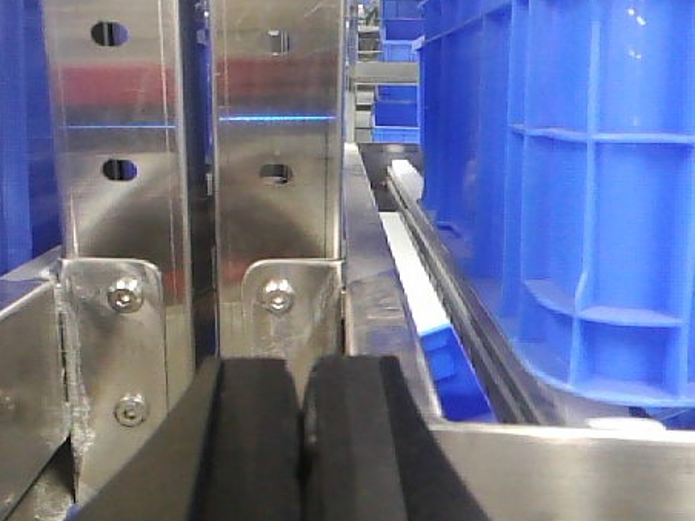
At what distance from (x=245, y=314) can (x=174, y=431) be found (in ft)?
0.693

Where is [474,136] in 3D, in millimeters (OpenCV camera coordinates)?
(67, -66, 404)

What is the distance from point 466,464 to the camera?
0.202 m

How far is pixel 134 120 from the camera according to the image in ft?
0.892

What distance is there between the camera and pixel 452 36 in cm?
45.2

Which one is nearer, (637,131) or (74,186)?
(637,131)

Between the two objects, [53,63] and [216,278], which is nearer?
[53,63]

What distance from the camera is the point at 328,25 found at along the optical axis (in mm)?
267

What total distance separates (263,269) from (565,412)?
118 mm

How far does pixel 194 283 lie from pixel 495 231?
0.457 ft

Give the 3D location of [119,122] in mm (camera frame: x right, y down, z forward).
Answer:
(-83, -51, 272)

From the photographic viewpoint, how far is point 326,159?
285mm

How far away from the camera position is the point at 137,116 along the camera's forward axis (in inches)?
10.68

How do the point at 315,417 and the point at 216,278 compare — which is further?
the point at 216,278

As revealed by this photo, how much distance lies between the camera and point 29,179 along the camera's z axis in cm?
31.8

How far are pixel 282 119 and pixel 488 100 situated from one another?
0.115m

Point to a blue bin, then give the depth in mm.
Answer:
[643, 148], 240 mm

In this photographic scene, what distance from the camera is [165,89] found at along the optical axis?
10.56 inches
